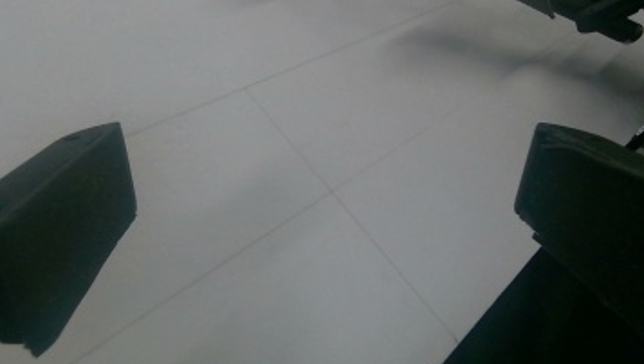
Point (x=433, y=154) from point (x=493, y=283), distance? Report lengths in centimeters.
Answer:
9.2
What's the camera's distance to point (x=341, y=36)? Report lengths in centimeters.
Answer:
31.5
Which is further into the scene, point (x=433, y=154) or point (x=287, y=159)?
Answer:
point (x=433, y=154)
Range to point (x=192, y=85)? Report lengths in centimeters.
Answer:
24.9
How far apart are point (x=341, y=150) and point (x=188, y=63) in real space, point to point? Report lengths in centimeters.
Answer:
11.8
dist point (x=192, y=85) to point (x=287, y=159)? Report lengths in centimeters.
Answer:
8.0
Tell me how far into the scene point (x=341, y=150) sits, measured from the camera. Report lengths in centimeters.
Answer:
25.8
